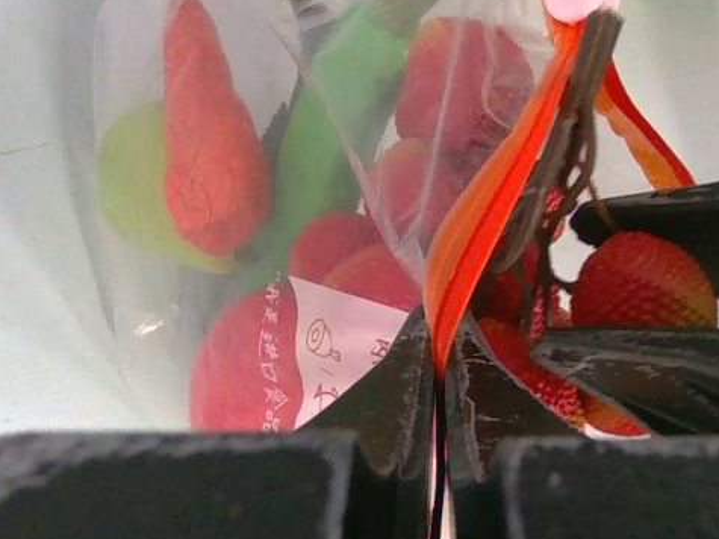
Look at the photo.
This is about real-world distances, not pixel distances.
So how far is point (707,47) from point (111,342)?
about 17.7 inches
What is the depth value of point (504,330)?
about 6.5 inches
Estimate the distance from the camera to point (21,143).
about 12.9 inches
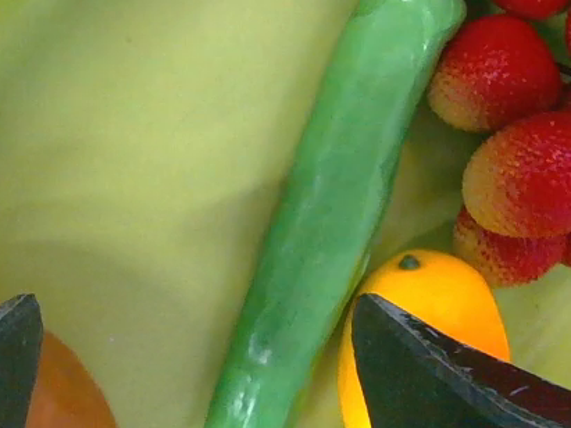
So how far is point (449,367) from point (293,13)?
about 5.3 inches
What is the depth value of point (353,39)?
about 7.4 inches
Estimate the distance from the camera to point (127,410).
about 8.2 inches
